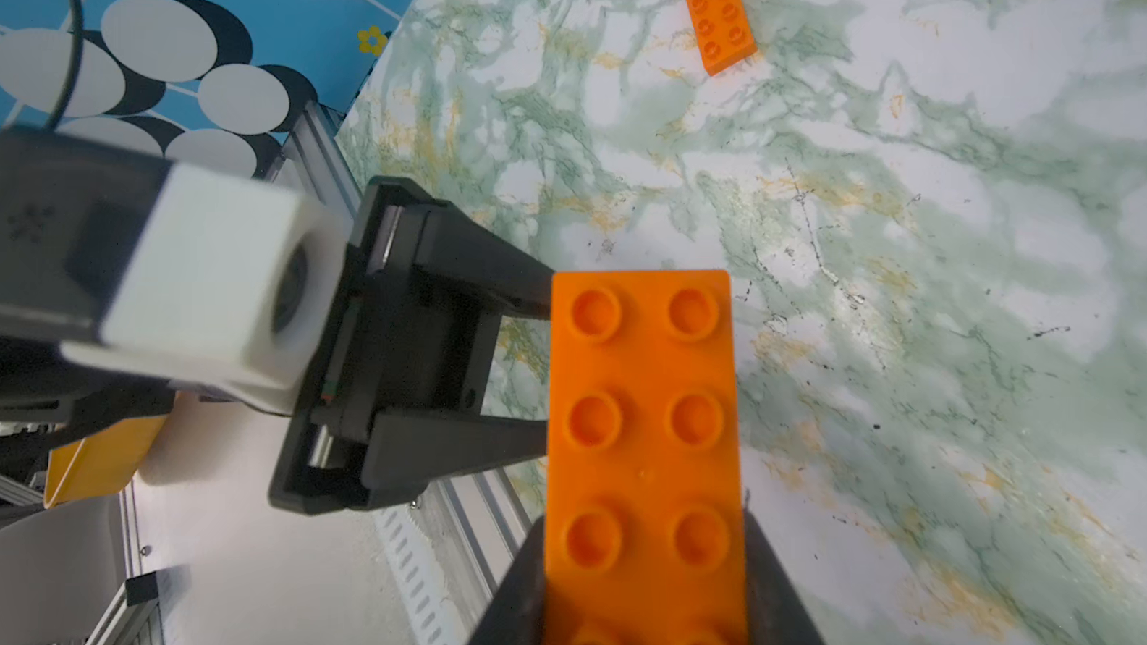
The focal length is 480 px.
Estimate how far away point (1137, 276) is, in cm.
19.3
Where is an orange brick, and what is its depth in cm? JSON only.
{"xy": [643, 500], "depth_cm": 7.5}
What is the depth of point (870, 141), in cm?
24.9
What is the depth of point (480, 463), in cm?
14.6
